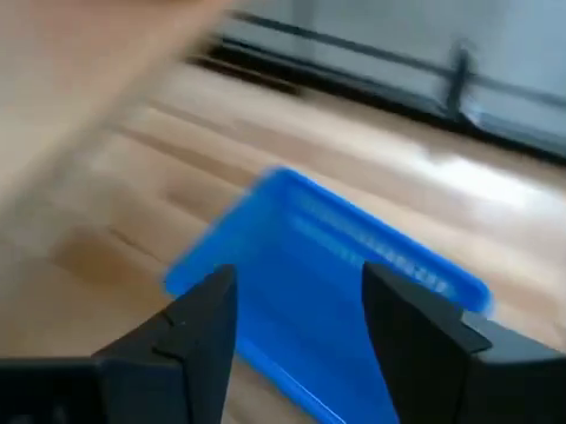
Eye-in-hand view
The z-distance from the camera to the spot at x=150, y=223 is 31.9 cm.
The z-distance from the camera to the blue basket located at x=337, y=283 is 28.1 cm.
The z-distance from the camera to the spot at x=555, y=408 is 4.5 cm.
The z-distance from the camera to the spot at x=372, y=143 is 36.2 cm.
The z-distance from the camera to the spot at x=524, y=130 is 34.5 cm.
